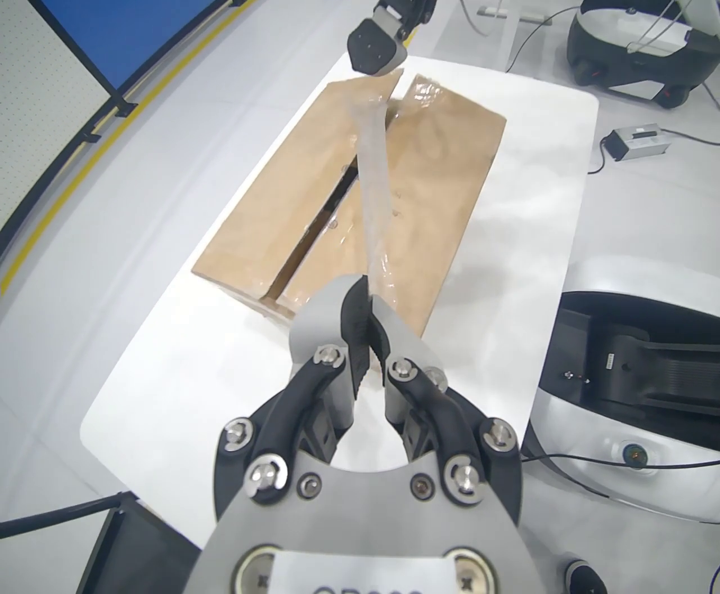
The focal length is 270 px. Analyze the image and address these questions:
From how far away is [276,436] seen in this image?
0.216 ft

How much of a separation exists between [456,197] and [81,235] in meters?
1.969

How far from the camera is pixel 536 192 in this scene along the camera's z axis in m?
0.443

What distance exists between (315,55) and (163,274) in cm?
163.3

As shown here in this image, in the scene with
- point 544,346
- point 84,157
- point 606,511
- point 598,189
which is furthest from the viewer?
point 84,157

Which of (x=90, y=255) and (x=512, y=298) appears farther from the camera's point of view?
(x=90, y=255)

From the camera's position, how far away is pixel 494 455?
0.218 feet

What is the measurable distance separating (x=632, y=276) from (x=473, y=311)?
22.08 inches

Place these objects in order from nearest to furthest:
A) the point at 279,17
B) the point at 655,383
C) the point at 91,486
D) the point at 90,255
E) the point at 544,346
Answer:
the point at 544,346 → the point at 655,383 → the point at 91,486 → the point at 90,255 → the point at 279,17

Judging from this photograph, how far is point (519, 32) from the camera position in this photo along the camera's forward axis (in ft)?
5.066

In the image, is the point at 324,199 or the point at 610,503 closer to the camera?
the point at 324,199

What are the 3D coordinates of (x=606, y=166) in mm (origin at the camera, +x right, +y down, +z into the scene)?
(1066, -586, 1127)

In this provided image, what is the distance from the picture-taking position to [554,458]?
583 mm

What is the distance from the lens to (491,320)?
381 millimetres

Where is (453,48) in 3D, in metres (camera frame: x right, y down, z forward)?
(0.523, -1.538, 1.568)

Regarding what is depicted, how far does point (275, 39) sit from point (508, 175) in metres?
2.245

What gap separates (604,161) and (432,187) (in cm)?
142.6

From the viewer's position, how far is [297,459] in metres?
0.063

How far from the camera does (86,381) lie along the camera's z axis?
3.429ft

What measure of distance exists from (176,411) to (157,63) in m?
2.626

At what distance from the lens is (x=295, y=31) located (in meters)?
1.778

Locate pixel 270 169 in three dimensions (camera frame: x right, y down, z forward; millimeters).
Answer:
(-110, -146, 300)
